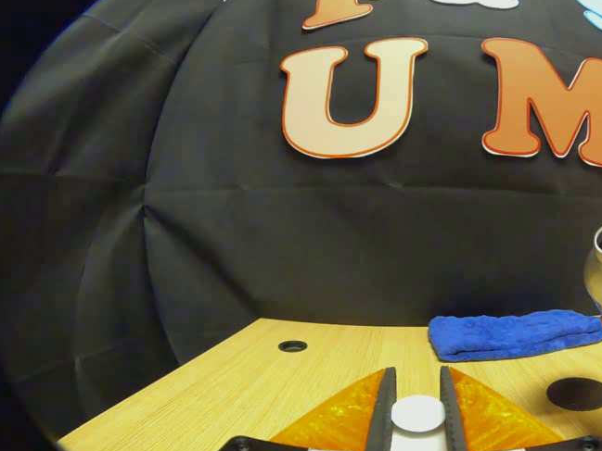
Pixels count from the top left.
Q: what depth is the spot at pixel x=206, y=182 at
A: 66.9 cm
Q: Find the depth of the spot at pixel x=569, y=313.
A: 41.3 cm
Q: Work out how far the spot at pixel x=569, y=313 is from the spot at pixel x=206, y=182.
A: 85.2 cm
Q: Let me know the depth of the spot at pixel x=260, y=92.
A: 64.5 cm
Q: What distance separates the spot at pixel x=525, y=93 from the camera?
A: 41.9 cm
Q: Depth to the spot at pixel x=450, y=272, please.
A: 53.1 cm
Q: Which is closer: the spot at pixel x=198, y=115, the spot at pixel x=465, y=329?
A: the spot at pixel x=465, y=329
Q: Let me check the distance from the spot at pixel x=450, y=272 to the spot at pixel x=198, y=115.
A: 69.5 cm
